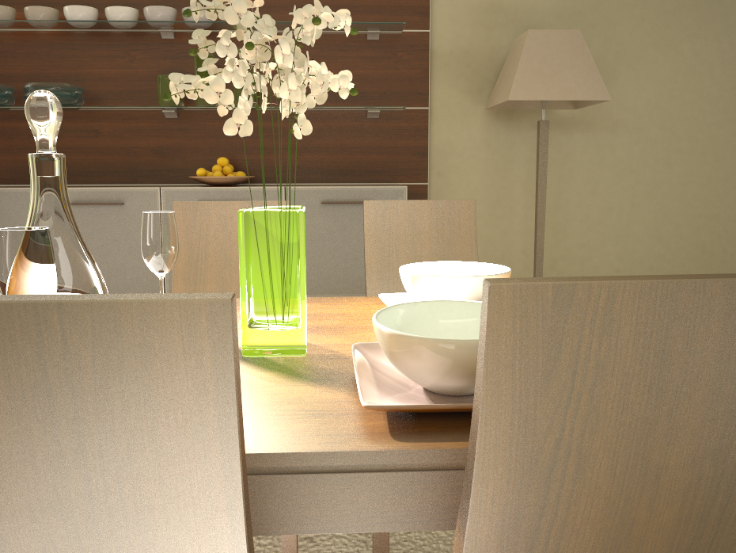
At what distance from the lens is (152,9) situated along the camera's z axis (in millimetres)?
3445

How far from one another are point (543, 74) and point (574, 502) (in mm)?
3056

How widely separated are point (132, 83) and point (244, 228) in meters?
2.91

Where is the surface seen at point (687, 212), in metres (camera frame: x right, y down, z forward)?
(1.83, -0.36, 4.04)

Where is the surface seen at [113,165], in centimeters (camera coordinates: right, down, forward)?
(-137, -59, 376)

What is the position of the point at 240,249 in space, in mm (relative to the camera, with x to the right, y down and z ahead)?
(-212, -44, 1161)

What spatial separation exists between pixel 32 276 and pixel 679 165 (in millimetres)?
3842

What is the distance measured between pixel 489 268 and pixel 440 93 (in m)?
2.52

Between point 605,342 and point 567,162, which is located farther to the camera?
point 567,162

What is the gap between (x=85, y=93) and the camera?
370cm

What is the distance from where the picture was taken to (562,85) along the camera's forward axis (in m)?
3.36

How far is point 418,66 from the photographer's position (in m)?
3.79

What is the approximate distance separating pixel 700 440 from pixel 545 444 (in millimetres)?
138

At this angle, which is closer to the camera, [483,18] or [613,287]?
[613,287]

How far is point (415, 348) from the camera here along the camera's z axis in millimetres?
895

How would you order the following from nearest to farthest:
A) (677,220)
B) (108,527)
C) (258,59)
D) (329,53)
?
(108,527)
(258,59)
(329,53)
(677,220)

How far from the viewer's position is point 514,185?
3.96 metres

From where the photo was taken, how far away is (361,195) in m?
3.53

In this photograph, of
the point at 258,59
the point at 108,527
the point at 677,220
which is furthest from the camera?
the point at 677,220

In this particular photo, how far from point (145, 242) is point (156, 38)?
2.69 meters

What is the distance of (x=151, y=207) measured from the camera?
11.4ft

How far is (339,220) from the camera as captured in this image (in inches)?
139

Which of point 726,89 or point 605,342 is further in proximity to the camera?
point 726,89
